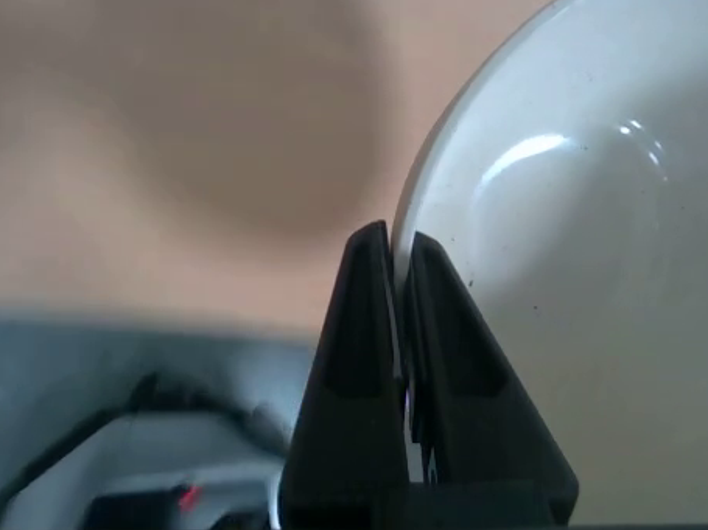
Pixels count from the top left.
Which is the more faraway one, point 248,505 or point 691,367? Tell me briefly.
That's point 248,505.

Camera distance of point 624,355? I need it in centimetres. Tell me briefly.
18.2 cm or so.

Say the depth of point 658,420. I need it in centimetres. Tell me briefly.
It's 17.3 cm away.

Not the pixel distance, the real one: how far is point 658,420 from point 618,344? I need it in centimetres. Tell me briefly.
It comes to 2.8 cm.

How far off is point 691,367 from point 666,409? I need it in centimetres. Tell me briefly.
Somewhere around 1.8 cm.

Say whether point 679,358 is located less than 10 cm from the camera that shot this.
no

